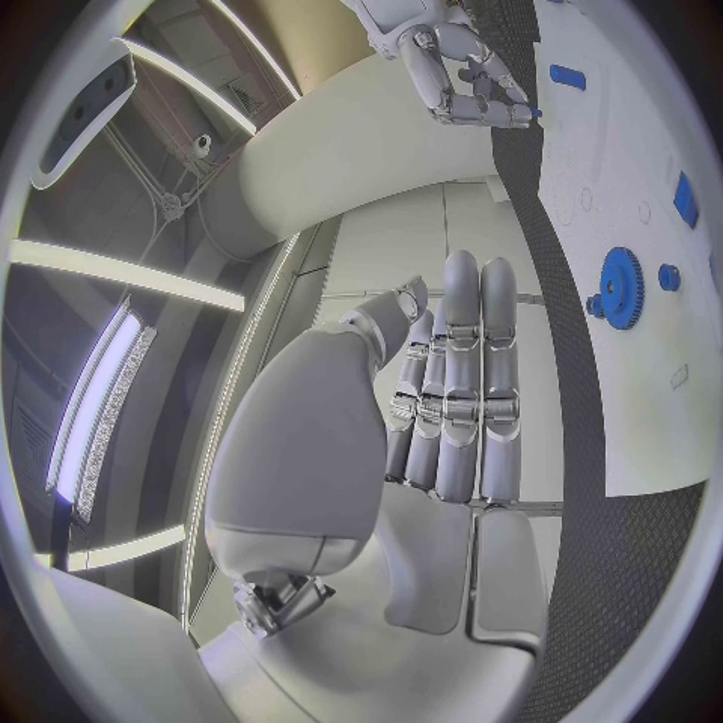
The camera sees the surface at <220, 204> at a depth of 127.5 cm.
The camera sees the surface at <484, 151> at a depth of 80.8 cm.
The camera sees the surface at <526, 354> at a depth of 103.9 cm.
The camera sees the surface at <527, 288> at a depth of 105.9 cm.
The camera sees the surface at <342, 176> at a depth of 110.8 cm.
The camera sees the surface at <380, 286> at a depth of 147.1 cm.
